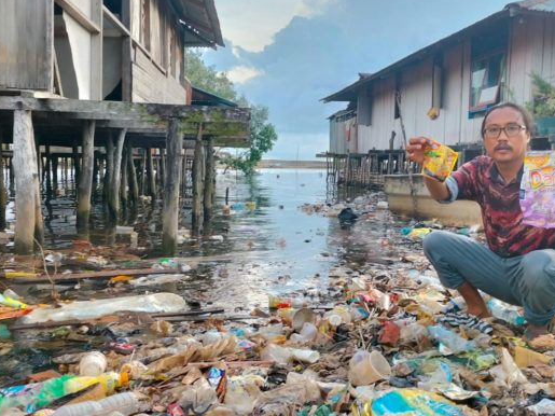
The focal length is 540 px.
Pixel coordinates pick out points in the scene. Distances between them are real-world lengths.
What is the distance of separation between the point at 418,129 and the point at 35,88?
14.4 meters

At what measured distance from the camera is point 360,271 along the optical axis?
754cm

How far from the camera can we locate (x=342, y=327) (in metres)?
3.80

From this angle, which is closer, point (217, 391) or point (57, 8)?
point (217, 391)

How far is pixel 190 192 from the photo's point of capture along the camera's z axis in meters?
27.0

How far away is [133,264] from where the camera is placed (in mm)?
7615

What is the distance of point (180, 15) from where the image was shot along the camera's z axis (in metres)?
17.1

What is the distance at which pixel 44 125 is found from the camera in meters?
10.8

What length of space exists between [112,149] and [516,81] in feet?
32.4

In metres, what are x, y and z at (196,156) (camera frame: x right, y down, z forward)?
(-1.74, -1.11, 11.95)

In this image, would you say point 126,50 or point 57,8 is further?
point 126,50

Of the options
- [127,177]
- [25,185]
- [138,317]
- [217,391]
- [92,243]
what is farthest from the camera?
[127,177]

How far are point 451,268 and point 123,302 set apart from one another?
10.7 ft

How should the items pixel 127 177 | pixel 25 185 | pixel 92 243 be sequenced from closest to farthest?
pixel 25 185 → pixel 92 243 → pixel 127 177

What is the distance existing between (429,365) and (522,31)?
1250cm

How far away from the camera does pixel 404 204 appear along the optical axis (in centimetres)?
1461

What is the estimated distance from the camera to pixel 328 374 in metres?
2.97

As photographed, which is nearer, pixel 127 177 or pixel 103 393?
pixel 103 393

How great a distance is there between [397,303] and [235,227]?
884 cm

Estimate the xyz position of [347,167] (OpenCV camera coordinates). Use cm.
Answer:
(386, -222, 2970)

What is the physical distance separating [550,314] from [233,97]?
143 feet

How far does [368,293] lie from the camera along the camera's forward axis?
5.02 meters

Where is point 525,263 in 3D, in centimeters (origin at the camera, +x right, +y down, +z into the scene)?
(141, 32, 300)
